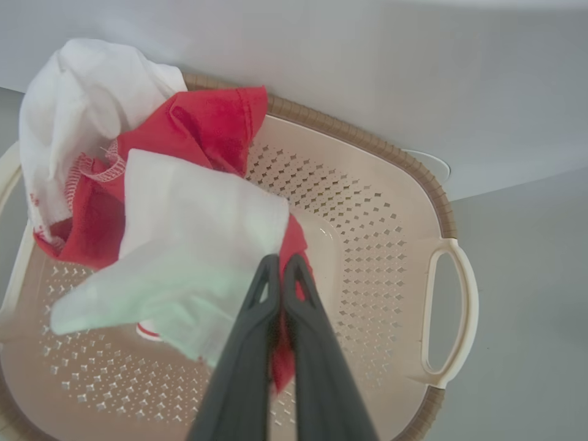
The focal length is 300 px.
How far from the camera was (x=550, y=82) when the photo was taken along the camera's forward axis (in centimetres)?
15.4

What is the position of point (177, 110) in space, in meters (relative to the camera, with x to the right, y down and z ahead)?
(-0.065, -0.062, 0.163)

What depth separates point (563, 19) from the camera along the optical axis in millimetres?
119

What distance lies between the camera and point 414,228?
0.24 meters

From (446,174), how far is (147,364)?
326mm

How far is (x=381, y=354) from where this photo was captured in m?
0.24

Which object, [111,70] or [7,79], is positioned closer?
[111,70]

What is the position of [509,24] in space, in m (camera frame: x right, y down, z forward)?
(0.094, -0.085, 0.126)

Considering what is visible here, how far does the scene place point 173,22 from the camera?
5.78 inches

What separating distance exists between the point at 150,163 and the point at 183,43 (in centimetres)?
8.3

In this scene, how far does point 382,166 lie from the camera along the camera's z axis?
23.9 centimetres

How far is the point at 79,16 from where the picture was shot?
0.482ft

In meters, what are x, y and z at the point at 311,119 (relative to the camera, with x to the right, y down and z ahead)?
(0.013, -0.073, 0.214)

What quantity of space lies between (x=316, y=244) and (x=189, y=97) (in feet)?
0.72

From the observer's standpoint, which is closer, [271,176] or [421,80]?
[421,80]

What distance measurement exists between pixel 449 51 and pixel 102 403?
1.003 ft

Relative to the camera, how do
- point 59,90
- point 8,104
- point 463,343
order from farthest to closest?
1. point 8,104
2. point 463,343
3. point 59,90

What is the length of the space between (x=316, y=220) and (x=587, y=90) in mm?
235

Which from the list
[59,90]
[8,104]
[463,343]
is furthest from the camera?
[8,104]

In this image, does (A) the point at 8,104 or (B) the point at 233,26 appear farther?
(A) the point at 8,104

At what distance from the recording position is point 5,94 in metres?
0.26

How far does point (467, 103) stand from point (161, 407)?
29.9 centimetres

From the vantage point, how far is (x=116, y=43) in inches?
6.37
